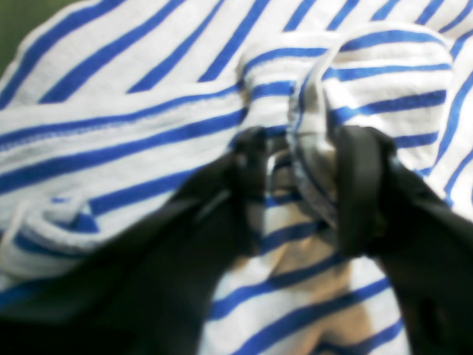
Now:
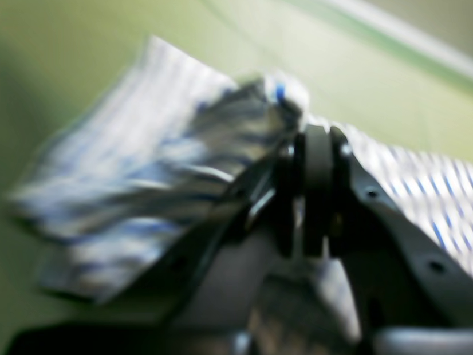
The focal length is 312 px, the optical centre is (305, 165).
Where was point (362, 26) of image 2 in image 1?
out of view
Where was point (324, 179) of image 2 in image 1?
on the gripper
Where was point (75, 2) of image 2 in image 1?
out of view
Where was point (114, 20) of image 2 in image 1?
out of view
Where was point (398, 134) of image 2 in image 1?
out of view
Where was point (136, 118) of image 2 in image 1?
out of view
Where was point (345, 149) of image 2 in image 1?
on the gripper
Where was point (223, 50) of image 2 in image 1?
out of view
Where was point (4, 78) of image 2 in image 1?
out of view
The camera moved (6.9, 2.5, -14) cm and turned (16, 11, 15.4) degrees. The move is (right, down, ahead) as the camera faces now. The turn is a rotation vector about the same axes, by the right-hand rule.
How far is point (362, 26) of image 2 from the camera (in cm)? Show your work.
In image 1: out of view, so can't triangulate
Depth ≈ 56.2 cm
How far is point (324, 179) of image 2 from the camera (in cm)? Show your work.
In image 1: it moves with the camera, so can't triangulate
Depth ≈ 9.8 cm
